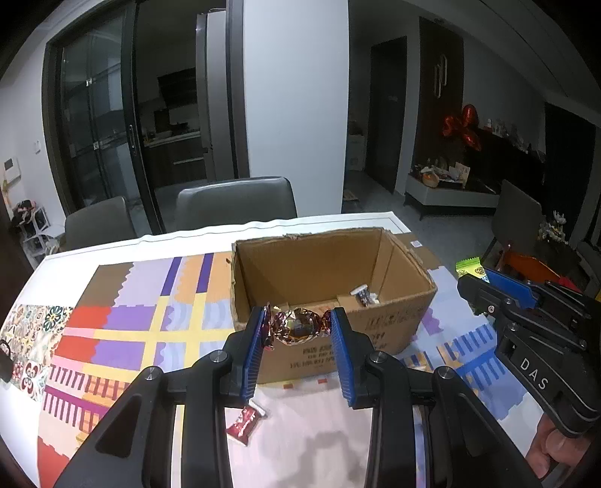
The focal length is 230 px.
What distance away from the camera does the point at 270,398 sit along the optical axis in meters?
0.277

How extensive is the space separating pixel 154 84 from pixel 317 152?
2980mm

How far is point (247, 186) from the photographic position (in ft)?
2.188

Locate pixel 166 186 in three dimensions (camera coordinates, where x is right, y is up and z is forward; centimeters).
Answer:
(-199.2, 105.1, 298.2)

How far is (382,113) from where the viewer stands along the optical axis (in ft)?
8.477

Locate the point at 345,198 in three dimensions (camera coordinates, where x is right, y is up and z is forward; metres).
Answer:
(0.427, 0.510, 1.995)

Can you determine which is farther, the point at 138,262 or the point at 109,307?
the point at 138,262

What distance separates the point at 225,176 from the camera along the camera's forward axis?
1.438 m

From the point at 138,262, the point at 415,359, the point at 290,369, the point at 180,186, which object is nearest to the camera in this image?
the point at 290,369

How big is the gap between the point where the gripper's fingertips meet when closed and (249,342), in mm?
49

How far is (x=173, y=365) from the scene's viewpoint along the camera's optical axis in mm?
306

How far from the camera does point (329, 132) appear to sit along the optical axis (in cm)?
122.7

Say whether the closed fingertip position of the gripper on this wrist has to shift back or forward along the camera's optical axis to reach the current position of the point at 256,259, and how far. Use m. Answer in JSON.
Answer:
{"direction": "forward", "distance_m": 0.203}

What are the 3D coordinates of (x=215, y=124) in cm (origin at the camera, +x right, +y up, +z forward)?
(-52.3, 83.4, 123.1)

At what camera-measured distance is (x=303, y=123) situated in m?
1.172

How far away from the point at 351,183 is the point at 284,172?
75.26 inches

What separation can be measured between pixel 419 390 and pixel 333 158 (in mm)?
1440

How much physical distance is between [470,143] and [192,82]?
3.600 meters

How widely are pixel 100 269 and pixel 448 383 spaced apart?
76.7 centimetres

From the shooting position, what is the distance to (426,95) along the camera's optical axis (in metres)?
1.683

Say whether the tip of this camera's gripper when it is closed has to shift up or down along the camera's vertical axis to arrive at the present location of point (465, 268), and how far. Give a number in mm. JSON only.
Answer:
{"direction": "up", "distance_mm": 24}

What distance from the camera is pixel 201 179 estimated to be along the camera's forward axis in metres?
3.031

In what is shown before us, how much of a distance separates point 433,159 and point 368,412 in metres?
2.701

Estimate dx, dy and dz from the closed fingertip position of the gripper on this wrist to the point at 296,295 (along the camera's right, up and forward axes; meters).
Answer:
(-0.002, -0.034, 0.264)

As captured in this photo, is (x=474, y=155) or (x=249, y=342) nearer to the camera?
(x=249, y=342)

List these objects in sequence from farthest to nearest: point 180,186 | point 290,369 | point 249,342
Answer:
point 180,186
point 290,369
point 249,342

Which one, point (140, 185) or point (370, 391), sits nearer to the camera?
point (370, 391)
